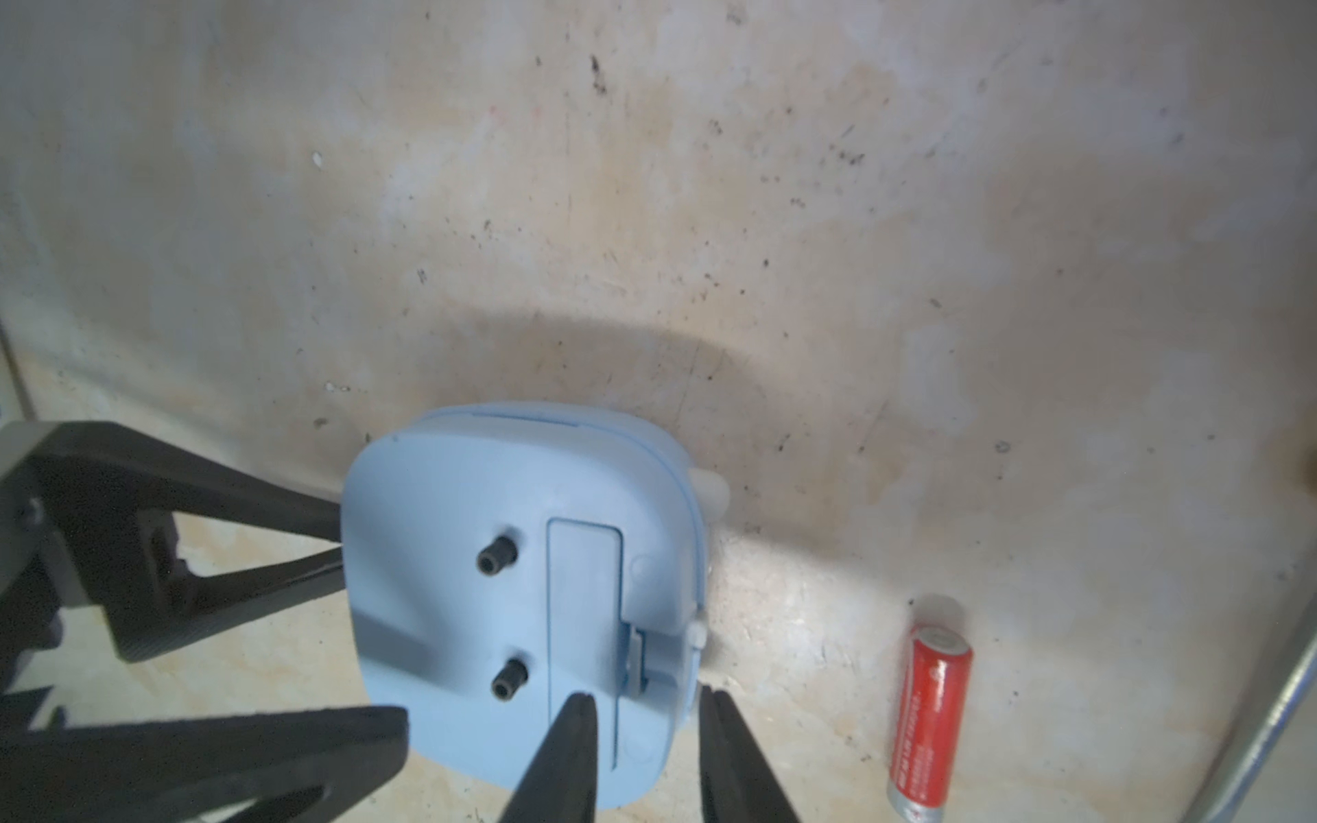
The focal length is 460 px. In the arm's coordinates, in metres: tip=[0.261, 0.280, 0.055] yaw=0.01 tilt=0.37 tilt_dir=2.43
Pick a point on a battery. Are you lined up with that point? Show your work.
Battery: at (935, 687)
Going straight down, the gripper lands at: (659, 680)
Gap right in the picture: about 0.062 m
Gap up in the picture: about -0.009 m
Picture right, in the arm's axes = (cos(yaw), sin(yaw)) = (cos(0.01), sin(0.01)) = (1.000, 0.010)
Picture up, in the arm's axes = (-sin(yaw), cos(yaw)) = (-0.010, 1.000)
Move = gap right * picture right + gap up * picture up = 0.062 * (1.000, 0.010) + (-0.009) * (-0.010, 1.000) = (0.062, -0.008) m
Goal = tip + move = (0.261, 0.280) + (0.062, -0.008) = (0.323, 0.272) m
Distance to move = sqrt(0.062^2 + (-0.008)^2) = 0.063 m
Lined up (within 0.02 m)? 0.063 >= 0.02, so no
